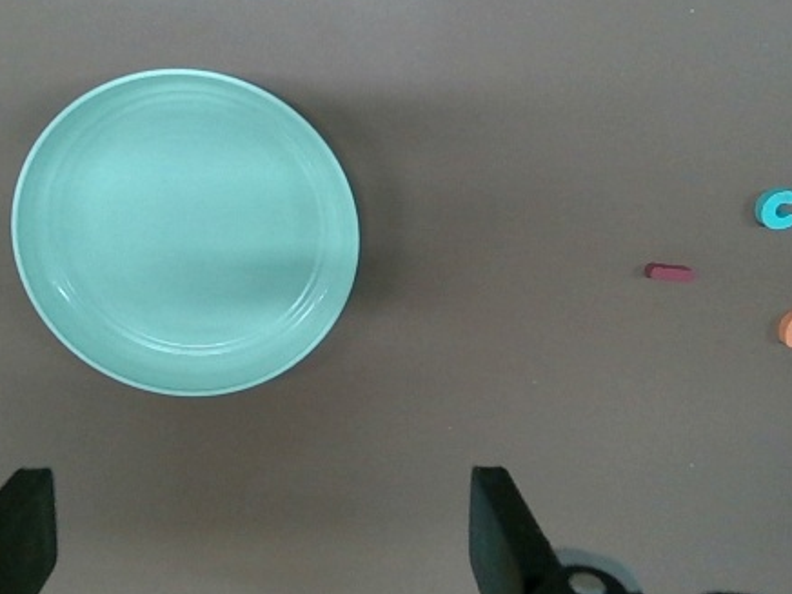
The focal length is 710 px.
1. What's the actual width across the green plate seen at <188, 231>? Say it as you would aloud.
eight inches
